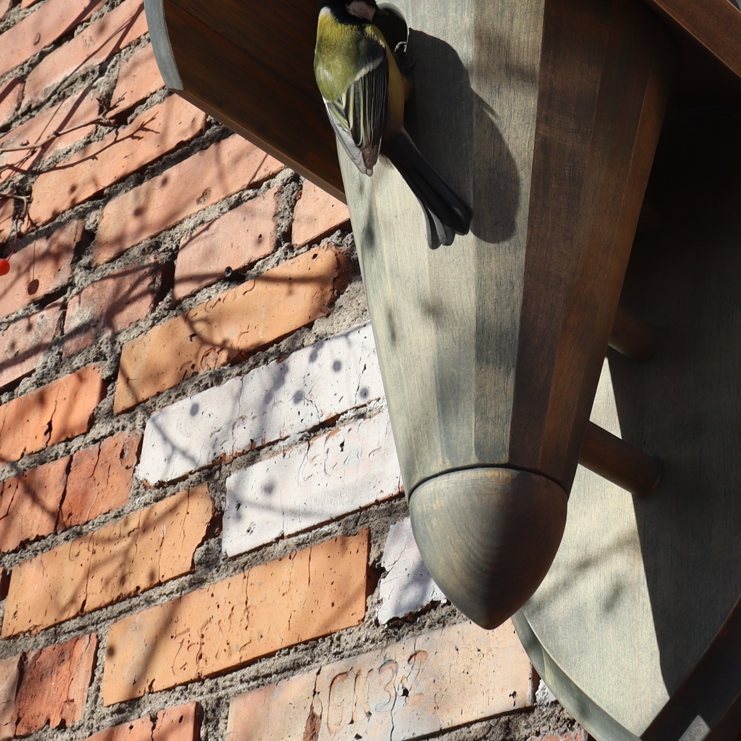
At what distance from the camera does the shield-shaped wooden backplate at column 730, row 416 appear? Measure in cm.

122.8 cm

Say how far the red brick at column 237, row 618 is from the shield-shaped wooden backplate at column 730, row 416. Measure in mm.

448 mm

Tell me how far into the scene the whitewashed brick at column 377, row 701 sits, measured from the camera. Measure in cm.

135.8 cm

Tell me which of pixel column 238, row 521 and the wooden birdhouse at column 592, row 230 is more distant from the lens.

pixel column 238, row 521

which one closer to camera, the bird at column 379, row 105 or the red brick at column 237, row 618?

the bird

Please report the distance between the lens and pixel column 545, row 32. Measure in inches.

45.2 in

